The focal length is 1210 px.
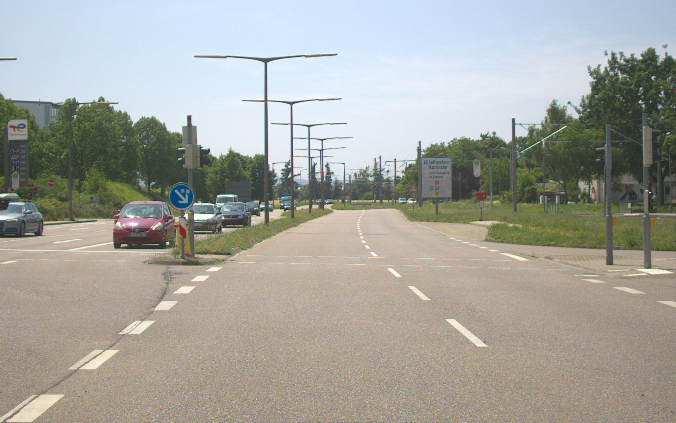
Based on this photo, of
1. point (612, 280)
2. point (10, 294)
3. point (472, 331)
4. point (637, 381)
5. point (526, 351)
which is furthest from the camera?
point (612, 280)

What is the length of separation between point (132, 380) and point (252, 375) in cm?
103

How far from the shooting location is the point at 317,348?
12.5m

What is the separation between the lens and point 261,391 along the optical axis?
9.69 m

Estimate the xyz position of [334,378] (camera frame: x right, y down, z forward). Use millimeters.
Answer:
(-10, 1472, 10445)

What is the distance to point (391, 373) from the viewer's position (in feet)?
34.5

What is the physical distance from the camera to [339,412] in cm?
877

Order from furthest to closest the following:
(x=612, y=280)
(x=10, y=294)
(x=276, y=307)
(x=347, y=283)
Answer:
(x=612, y=280) → (x=347, y=283) → (x=10, y=294) → (x=276, y=307)

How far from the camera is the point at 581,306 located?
17.8m

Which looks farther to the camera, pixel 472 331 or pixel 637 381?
pixel 472 331

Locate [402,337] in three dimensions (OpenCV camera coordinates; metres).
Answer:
(0.75, 1.45, 13.52)

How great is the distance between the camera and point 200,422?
841 centimetres

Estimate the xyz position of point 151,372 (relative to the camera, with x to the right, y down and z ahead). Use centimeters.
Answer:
(-162, 145, 1063)

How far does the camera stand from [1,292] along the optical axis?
19435 mm

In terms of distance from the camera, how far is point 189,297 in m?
18.9

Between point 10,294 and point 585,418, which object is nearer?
point 585,418

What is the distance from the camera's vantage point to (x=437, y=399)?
9.37 metres

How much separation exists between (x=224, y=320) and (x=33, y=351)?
369 cm

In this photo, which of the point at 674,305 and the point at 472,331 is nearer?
the point at 472,331

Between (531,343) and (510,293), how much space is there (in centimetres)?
708

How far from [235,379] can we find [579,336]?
16.4ft

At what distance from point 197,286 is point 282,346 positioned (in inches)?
347

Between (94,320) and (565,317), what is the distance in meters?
6.19
